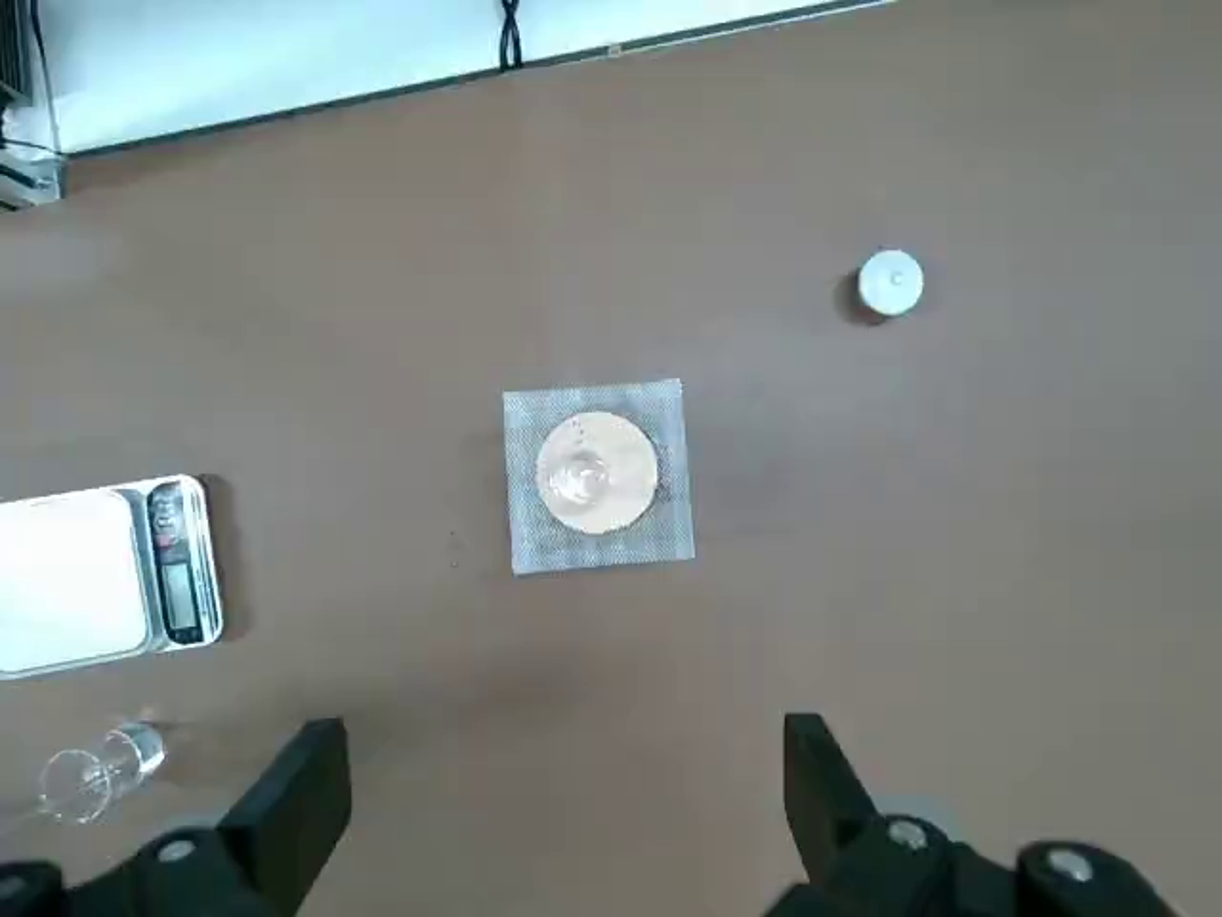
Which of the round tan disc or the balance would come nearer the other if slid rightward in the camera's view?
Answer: the balance
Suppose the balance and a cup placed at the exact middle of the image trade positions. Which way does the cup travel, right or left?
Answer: left
